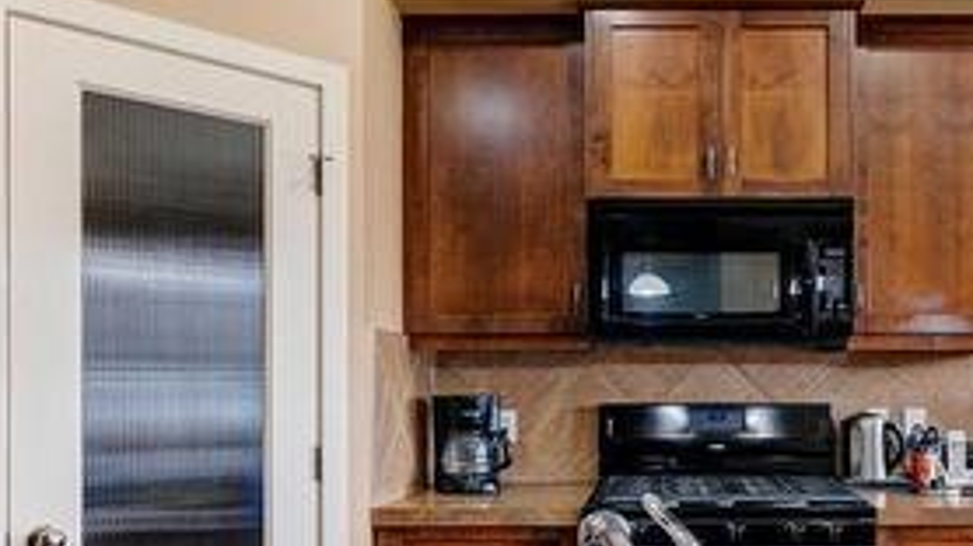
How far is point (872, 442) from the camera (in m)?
3.539
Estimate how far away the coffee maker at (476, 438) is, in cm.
332.0
